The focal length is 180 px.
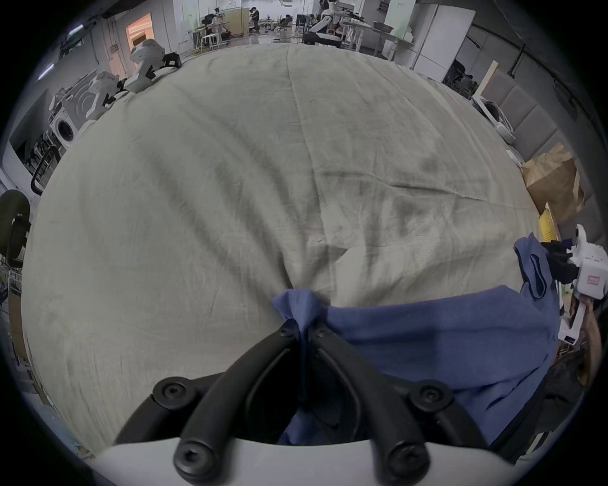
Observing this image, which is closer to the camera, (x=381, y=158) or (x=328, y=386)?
(x=328, y=386)

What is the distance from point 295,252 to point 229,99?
0.211 m

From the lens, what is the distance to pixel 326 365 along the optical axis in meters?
0.069

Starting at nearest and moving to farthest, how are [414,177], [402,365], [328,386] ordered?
[328,386] → [402,365] → [414,177]

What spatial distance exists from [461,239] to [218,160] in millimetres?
214

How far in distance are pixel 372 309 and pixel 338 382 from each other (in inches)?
1.87

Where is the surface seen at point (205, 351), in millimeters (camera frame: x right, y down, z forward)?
(-53, 58, 76)

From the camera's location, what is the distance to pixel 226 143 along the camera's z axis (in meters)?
0.128

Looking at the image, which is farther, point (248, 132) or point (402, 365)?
point (248, 132)

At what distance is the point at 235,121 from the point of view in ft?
0.464

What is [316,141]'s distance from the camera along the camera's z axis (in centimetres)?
13.7

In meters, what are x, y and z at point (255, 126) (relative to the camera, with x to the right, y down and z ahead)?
(-0.045, -0.108, 0.139)

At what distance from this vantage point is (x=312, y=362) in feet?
0.258

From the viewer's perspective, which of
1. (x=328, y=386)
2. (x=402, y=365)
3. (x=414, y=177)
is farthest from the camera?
(x=414, y=177)

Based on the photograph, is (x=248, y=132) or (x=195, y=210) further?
(x=248, y=132)

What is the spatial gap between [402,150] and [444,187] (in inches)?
2.23

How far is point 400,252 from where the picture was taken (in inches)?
4.23

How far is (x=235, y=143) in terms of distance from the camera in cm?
12.9

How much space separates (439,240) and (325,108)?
0.575 ft

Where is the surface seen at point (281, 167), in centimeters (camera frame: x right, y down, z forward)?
(-1.6, -5.6, 12.2)

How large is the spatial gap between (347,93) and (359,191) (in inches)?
7.41

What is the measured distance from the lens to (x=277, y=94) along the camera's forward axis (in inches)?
6.67

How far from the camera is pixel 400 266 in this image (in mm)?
104
